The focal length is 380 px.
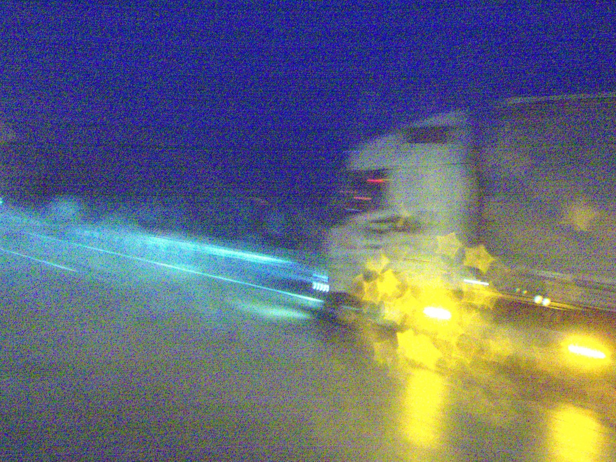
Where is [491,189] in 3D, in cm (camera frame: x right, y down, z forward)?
(283, -61, 587)

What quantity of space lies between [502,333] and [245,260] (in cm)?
1172

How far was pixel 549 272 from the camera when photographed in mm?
5326

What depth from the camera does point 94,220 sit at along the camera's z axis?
22130 millimetres

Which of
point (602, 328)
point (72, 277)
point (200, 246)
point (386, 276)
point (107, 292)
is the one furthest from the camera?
point (200, 246)

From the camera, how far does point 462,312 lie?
19.2ft

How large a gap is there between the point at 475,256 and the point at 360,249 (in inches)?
75.6

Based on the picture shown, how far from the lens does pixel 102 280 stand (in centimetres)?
883

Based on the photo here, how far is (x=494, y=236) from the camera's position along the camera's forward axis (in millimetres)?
5769

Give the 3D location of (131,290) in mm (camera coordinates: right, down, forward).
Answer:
(-3757, 1217, 8106)

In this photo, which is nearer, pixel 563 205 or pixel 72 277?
pixel 563 205

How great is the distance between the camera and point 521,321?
18.0ft

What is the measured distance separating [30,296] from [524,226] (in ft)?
27.0

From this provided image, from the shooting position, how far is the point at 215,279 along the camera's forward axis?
12.2 meters

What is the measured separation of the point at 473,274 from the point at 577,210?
62.9 inches

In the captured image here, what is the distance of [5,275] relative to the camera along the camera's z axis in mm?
7868

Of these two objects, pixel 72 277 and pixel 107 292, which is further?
pixel 72 277

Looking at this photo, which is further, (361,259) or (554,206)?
(361,259)

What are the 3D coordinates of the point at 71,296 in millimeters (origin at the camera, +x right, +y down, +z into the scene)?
(-4292, 1150, 6890)

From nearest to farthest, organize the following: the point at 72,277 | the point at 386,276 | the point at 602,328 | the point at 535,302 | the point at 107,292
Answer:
the point at 602,328 → the point at 535,302 → the point at 386,276 → the point at 107,292 → the point at 72,277

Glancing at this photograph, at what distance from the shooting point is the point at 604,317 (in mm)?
4957

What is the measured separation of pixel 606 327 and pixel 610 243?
1.05m

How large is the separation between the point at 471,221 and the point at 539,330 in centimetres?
177
